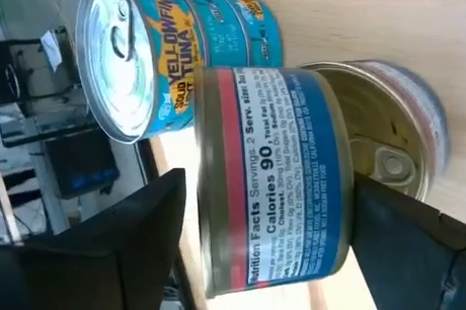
Operator: Suppose this photo were printed on window glass so it reads correctly from indoors. Seen from outdoors, is the blue-red labelled can at column 270, row 178 to the left or right of the gold-lidded can at column 391, row 148?
A: left
B: right
Robot: B
Operator: Left or right: which direction should I push the gold-lidded can at column 391, row 148 to widen its gap from the photo's centre line?
A: right
B: left
Robot: A
